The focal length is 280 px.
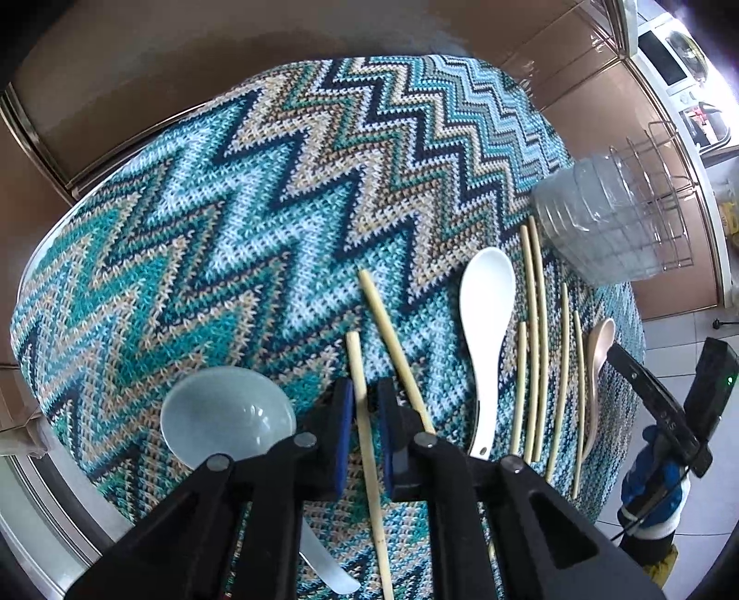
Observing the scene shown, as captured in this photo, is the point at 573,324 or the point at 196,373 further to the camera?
the point at 573,324

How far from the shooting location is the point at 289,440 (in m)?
0.07

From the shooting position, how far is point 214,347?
0.10 meters

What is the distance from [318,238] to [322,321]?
0.04 m

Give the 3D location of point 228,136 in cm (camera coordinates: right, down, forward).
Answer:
(-6.8, -8.7, 11.0)

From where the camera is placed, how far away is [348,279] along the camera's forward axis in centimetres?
12.8

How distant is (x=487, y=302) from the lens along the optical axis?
0.15 metres

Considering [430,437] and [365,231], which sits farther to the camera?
[365,231]

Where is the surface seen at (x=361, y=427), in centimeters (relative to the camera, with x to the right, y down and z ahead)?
(-0.2, 5.1, 11.8)

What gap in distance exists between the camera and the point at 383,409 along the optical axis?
97 millimetres

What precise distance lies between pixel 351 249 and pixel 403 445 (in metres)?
0.09

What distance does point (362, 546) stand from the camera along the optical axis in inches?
4.31

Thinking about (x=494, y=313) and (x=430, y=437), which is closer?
(x=430, y=437)

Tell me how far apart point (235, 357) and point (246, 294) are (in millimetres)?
26

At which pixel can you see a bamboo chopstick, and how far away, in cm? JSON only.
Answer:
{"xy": [365, 425], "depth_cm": 11.8}

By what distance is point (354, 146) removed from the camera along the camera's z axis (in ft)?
0.46

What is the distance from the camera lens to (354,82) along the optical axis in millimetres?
151

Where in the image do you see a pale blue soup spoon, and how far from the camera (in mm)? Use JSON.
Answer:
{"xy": [227, 415], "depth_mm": 84}

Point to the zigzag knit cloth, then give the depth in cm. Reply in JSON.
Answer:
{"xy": [231, 222], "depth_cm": 10.9}

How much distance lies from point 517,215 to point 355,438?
0.651 feet
